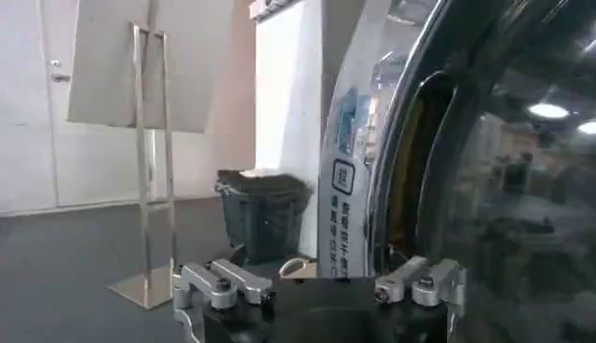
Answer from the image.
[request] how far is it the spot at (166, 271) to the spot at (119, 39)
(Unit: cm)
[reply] approximately 91.5 cm
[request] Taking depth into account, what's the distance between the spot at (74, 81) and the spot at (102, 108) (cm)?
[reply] approximately 10.9 cm
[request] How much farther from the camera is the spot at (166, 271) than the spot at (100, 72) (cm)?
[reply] approximately 32.3 cm
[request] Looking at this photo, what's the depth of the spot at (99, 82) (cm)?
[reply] approximately 100.1 cm
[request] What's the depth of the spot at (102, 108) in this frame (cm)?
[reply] approximately 102.6 cm
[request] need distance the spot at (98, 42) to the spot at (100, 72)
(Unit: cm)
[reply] approximately 9.1 cm
